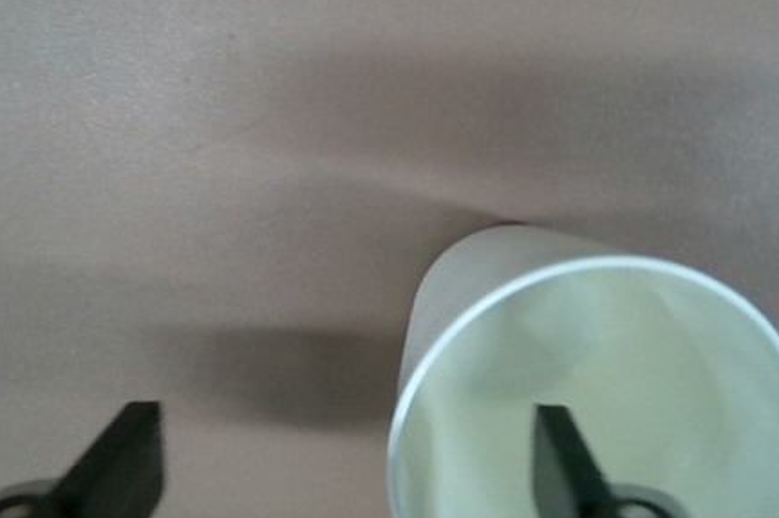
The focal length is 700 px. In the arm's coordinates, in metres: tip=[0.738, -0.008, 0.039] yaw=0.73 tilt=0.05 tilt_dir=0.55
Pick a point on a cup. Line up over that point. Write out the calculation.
Cup: pixel (680, 385)
Spot straight below the gripper: (348, 381)
Offset right in the image ≈ 0.079 m
Offset up in the image ≈ 0.013 m
Image right, in the arm's axes = (cos(yaw), sin(yaw)) = (cos(0.73), sin(0.73)) = (0.745, 0.667)
Image up, in the arm's axes = (-sin(yaw), cos(yaw)) = (-0.667, 0.745)
Move = offset right * image right + offset up * image up = 0.079 * (0.745, 0.667) + 0.013 * (-0.667, 0.745) = (0.050, 0.062) m
Target = tip + move = (0.738, -0.008) + (0.050, 0.062) = (0.788, 0.054) m
Length of the move = sqrt(0.050^2 + 0.062^2) = 0.080 m
Lined up already (within 0.02 m)? 0.080 >= 0.02, so no
